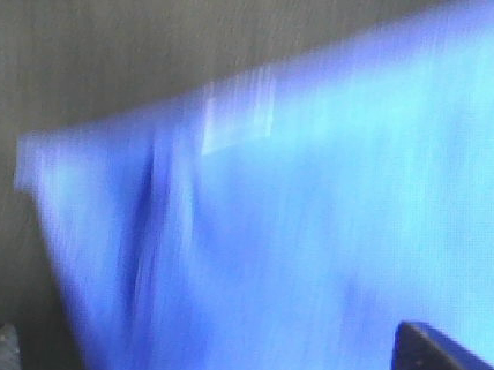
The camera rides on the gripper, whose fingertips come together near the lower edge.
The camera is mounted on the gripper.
Is the tool tip left of the towel near 299,309?
Answer: yes
Along the viewing direction, how far away is the small white tag near 237,123? Reply in plain English.
Answer: 0.189 meters from the camera.
What side-to-side motion aligns the claw with the small white tag near 237,123? Reply in plain English.
Answer: 0.012 meters to the right, approximately.
After going 0.04 meters forward, am I still short of the towel near 299,309?
Answer: yes
From the gripper's perspective, how far above or below its aim is the small white tag near 237,123? Reply in plain English.
Answer: That's 0.034 meters up, gripper frame.
